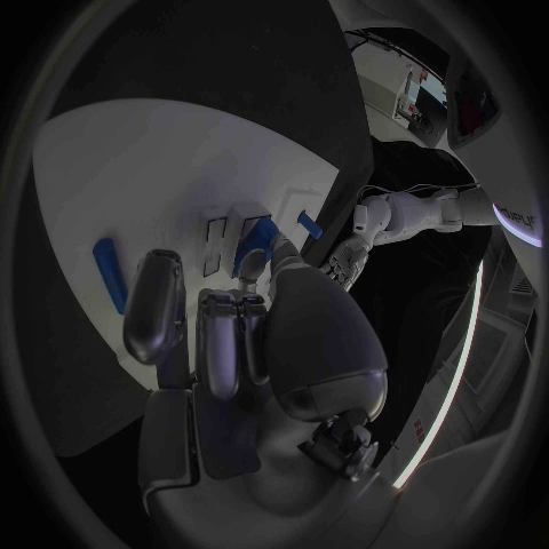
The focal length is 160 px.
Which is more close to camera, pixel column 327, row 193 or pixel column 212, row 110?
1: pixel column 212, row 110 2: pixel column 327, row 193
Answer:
1
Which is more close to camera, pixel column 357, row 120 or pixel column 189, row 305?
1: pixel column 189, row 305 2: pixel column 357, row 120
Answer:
1
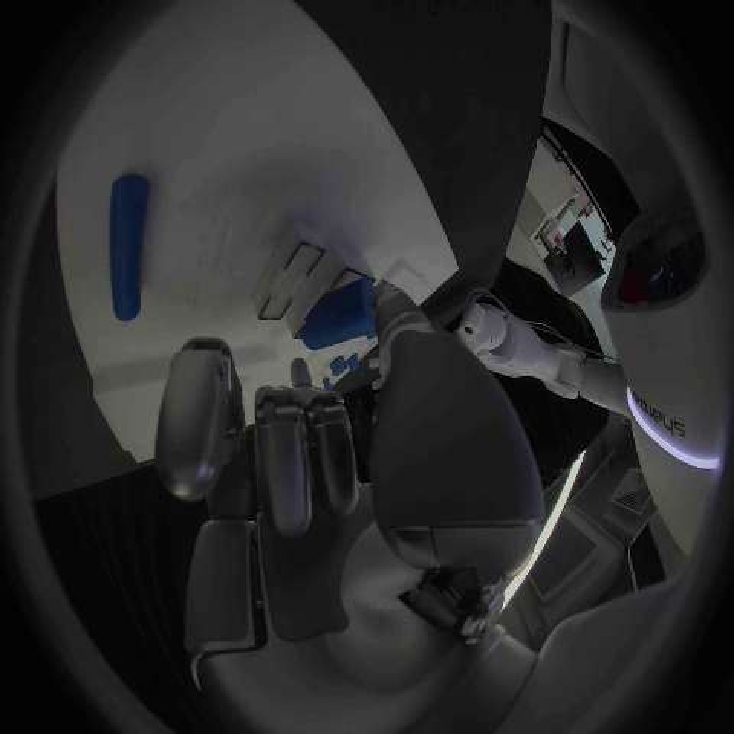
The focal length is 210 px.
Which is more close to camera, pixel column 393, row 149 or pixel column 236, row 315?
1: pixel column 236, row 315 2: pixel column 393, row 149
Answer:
2
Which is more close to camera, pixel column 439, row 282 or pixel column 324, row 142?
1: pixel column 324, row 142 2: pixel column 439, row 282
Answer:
1
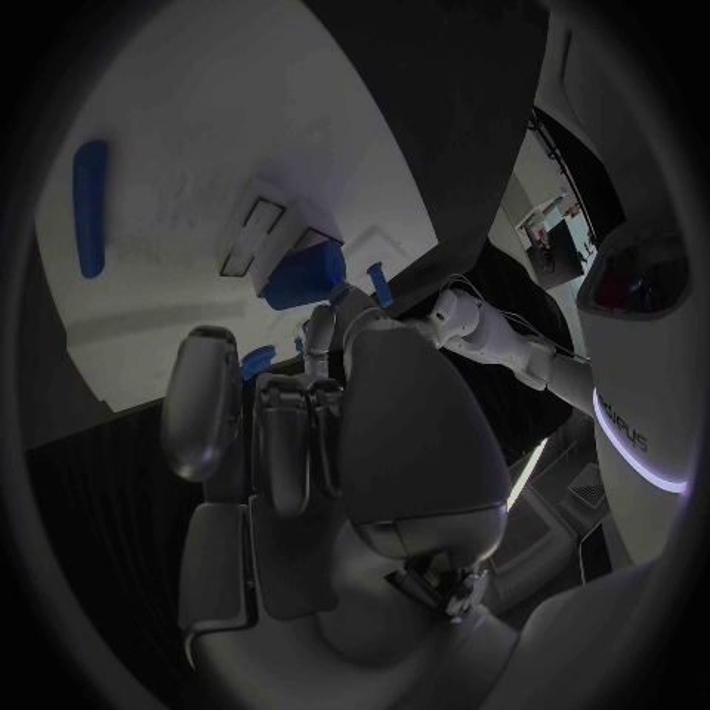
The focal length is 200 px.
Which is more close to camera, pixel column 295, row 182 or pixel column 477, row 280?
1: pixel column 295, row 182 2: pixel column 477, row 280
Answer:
1
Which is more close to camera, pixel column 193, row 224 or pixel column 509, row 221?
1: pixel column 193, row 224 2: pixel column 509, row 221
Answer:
1
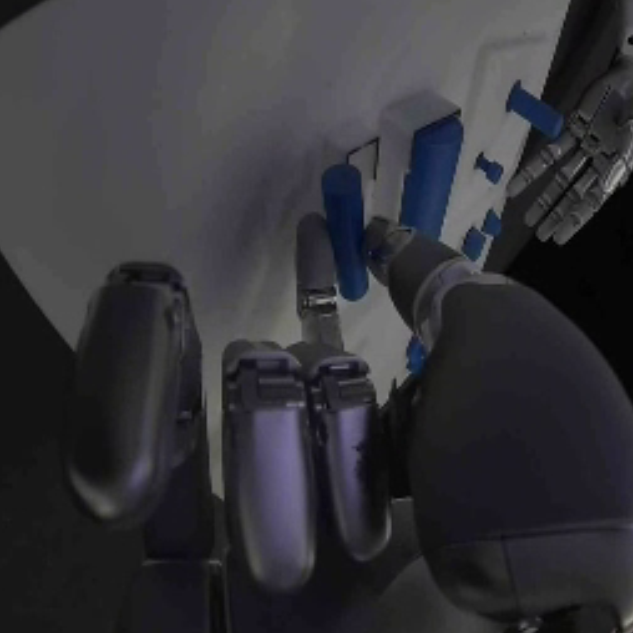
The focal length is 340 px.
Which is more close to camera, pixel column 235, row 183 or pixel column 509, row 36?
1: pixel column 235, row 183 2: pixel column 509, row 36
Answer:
1
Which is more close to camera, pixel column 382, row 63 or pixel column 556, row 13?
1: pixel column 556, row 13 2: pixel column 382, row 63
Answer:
2
